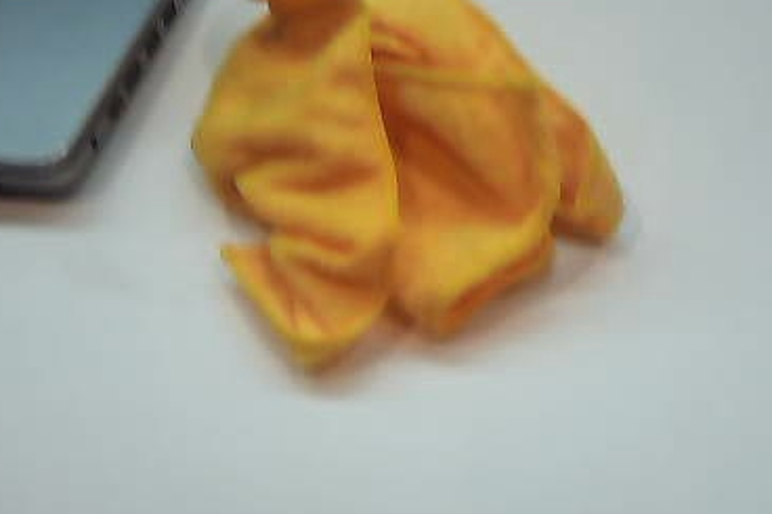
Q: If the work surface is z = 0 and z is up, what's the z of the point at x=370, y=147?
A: 3.7cm
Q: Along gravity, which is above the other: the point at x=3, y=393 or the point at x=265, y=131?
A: the point at x=265, y=131
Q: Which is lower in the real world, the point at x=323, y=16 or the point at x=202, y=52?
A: the point at x=202, y=52
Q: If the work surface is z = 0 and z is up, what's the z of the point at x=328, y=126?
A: 3.9cm
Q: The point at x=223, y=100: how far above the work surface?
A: 1.9cm
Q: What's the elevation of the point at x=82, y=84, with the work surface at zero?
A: 2.0cm
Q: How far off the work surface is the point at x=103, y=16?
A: 2.0cm
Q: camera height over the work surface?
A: 24.1cm
